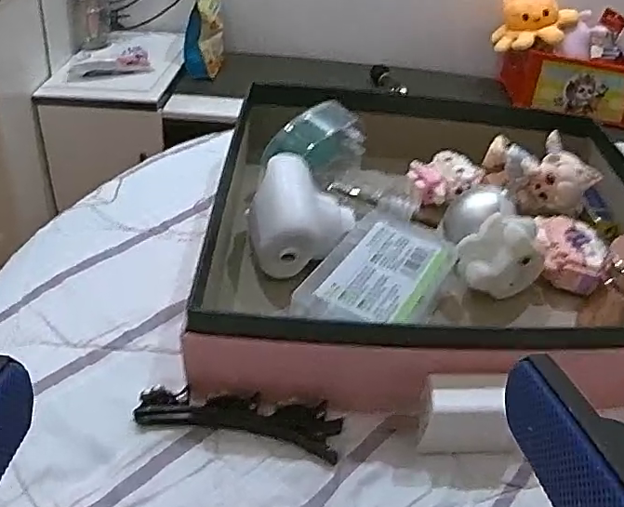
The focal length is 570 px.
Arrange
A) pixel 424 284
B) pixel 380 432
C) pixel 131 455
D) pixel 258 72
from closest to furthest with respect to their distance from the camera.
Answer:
pixel 131 455, pixel 380 432, pixel 424 284, pixel 258 72

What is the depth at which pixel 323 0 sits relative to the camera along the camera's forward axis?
133.7 cm

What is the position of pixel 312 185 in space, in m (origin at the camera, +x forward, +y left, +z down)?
(0.322, 0.000, -0.038)

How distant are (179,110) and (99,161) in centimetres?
23.1

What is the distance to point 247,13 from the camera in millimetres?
1366

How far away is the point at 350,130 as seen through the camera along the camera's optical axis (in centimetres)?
37.8

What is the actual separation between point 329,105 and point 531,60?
100.2 centimetres

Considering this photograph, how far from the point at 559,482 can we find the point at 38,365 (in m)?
0.25

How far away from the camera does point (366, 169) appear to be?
0.42m

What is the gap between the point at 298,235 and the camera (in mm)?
302

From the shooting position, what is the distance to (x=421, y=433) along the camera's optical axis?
24.7 centimetres

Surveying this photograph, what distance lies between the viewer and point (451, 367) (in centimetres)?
24.5

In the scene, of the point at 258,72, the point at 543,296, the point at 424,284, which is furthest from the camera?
the point at 258,72

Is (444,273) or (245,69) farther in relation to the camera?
(245,69)

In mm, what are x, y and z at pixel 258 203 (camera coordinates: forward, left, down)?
(320, 30, -28)

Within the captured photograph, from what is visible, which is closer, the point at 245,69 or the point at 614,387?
the point at 614,387

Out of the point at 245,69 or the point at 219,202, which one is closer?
the point at 219,202

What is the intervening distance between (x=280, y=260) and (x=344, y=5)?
120.9cm

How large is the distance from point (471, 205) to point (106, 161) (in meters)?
1.07

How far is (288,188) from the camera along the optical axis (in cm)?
31.2

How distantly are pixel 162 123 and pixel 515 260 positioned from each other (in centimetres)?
99.4

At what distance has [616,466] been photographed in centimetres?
7.5

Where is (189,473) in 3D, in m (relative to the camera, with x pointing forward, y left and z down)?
(0.231, 0.051, 0.096)
